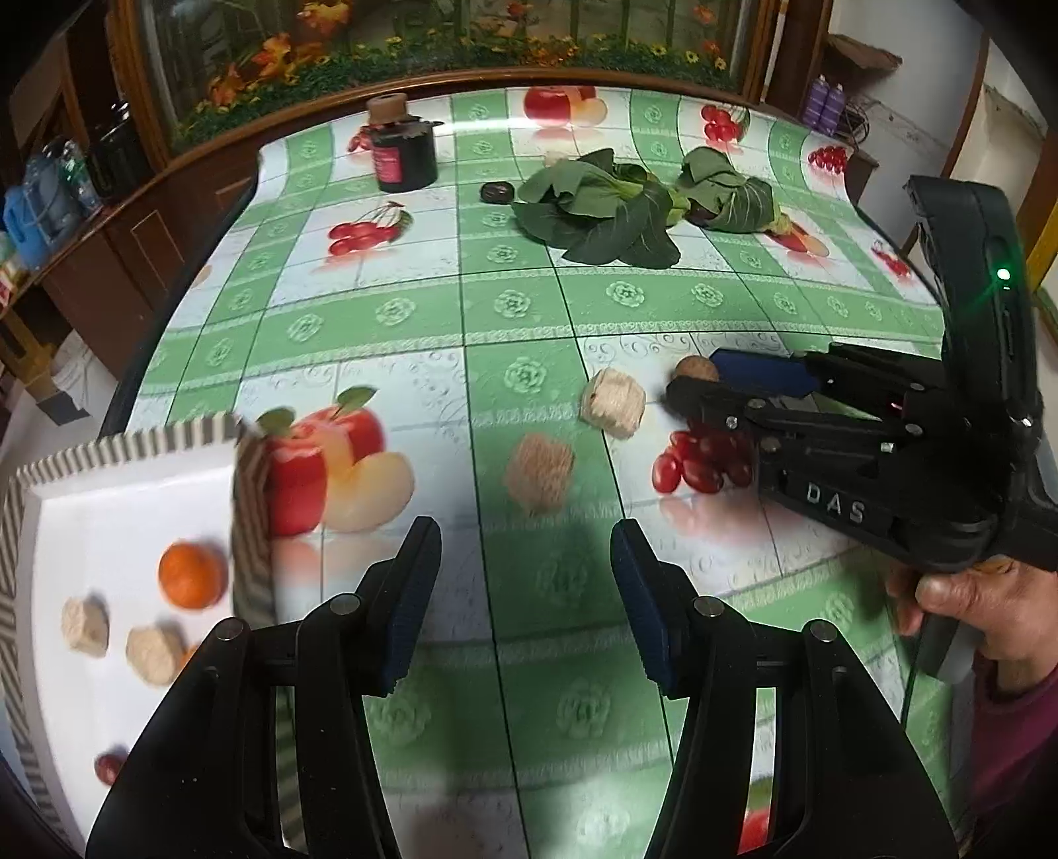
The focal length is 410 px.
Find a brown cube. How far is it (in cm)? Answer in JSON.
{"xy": [541, 463], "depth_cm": 15.6}
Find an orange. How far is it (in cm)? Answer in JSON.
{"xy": [192, 577], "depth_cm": 11.6}
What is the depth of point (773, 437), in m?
0.12
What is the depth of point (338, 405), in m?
0.19
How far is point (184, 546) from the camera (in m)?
0.12
